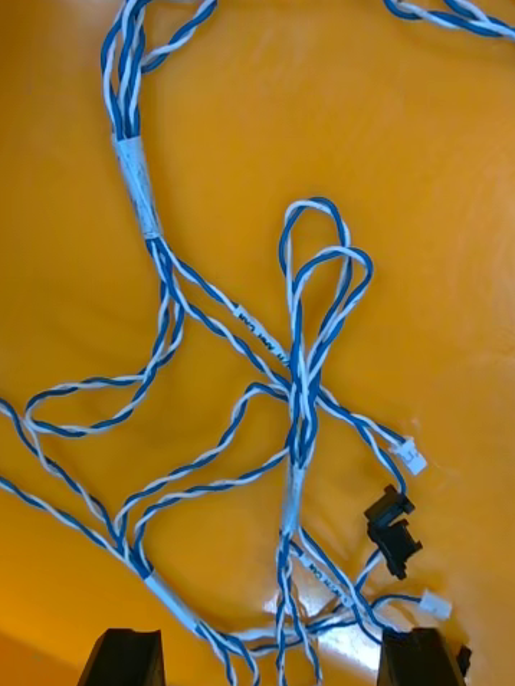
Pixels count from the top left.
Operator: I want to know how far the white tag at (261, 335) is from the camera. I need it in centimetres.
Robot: Somewhere near 12.8 cm.
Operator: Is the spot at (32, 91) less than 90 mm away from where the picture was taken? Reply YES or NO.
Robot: NO
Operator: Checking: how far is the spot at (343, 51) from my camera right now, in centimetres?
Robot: Somewhere near 11.1 cm.
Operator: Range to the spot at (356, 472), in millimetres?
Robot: Close to 139 mm.
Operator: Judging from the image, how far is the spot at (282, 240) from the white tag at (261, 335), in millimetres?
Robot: Approximately 21 mm.
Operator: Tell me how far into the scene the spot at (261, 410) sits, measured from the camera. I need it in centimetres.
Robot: It's roughly 13.6 cm from the lens.
